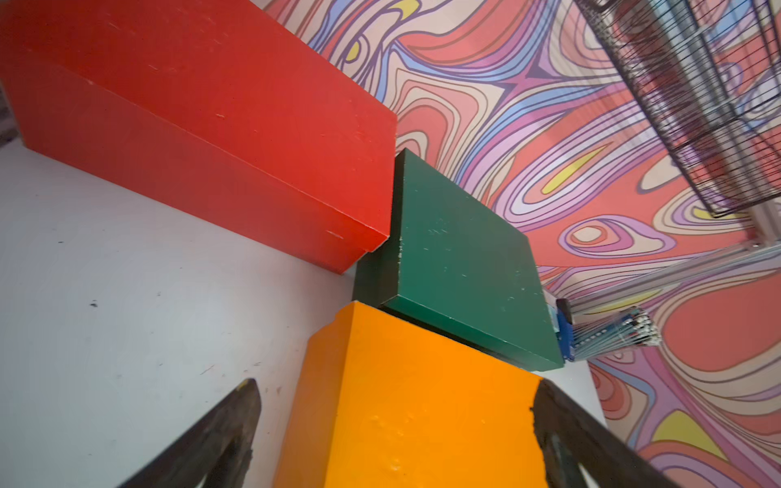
The up/down offset of the red shoebox at (x=177, y=97) from the tool axis, in the tool frame, is 8.5 centimeters up.
Right now, the dark green shoebox at (x=451, y=273) is 28.0 centimeters from the gripper tips.
For alignment with the red shoebox at (x=177, y=97), the direction of travel is left.
